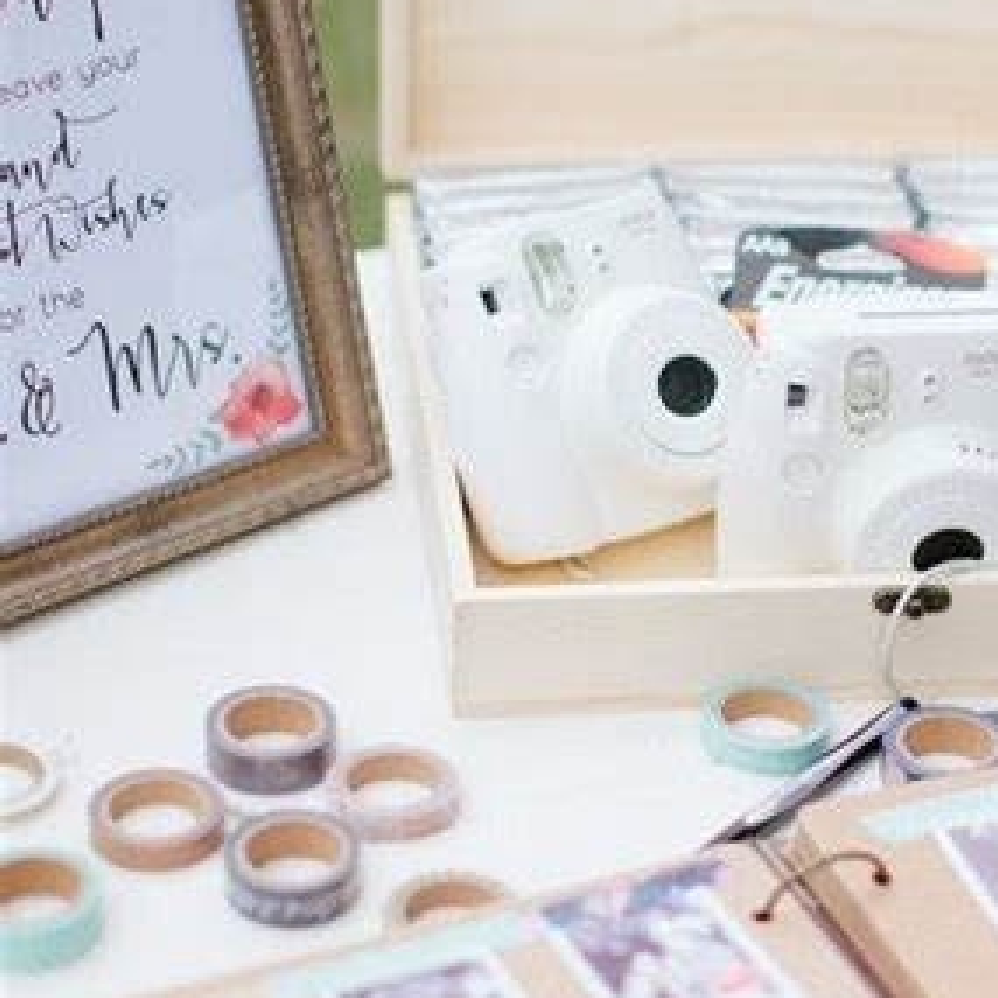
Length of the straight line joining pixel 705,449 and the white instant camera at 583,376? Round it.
They're about 5 cm apart.
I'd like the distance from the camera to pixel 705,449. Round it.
Maybe 152 cm.
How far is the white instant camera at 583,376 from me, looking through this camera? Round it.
I'd say 151 cm.
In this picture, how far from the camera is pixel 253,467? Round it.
155 cm, roughly.
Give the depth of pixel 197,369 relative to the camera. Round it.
It's about 153 cm away.
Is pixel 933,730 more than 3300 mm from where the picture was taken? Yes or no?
no
